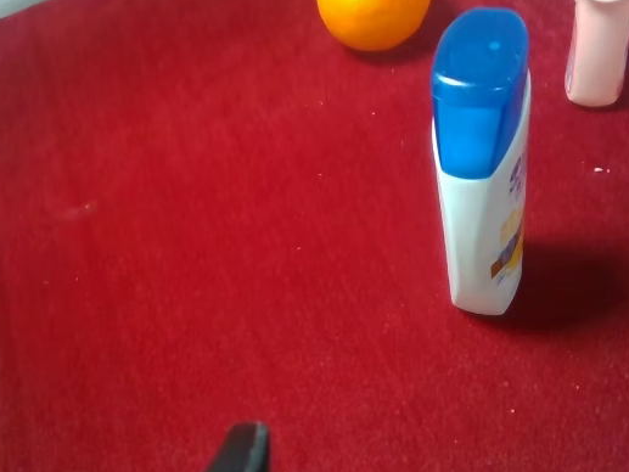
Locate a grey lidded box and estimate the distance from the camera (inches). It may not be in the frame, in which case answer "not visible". not visible
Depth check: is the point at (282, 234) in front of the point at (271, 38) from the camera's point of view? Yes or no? yes
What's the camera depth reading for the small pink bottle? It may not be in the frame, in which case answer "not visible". 14.7 inches
